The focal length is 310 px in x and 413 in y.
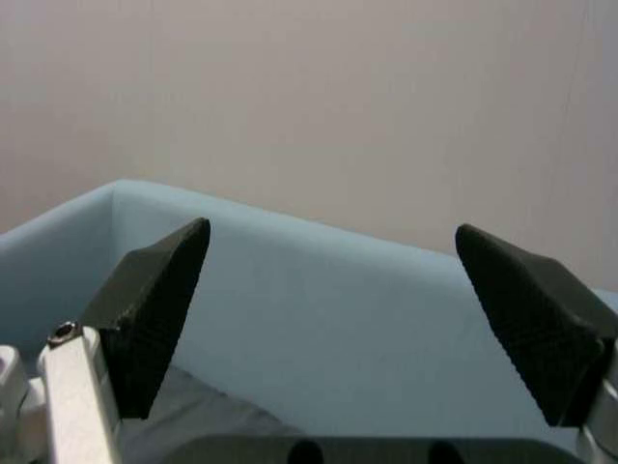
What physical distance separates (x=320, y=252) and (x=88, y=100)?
3.259 ft

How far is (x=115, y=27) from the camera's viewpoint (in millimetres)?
1026

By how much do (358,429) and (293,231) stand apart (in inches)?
14.69

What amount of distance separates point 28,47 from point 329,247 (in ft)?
4.469

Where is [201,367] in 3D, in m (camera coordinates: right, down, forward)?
(-0.293, 0.279, 0.864)

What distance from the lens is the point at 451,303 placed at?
0.614 m

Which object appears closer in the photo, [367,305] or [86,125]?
[367,305]

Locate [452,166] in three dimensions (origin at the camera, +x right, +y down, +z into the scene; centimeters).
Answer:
(33.0, -11.4, 70.2)

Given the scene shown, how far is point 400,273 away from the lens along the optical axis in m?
0.647

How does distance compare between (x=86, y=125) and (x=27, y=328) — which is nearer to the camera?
(x=27, y=328)

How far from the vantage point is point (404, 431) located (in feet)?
2.206

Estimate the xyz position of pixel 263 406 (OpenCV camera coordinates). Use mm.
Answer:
(-112, 333, 800)

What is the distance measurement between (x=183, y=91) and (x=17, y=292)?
0.590m

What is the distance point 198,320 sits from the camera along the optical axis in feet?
2.823

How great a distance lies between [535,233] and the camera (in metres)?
0.661

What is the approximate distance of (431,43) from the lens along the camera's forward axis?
0.693 metres

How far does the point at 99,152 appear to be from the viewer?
3.672 ft

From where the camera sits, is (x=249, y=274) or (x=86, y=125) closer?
(x=249, y=274)

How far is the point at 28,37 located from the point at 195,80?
820 millimetres

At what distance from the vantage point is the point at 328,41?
0.771m

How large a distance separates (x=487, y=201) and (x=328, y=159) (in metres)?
0.373
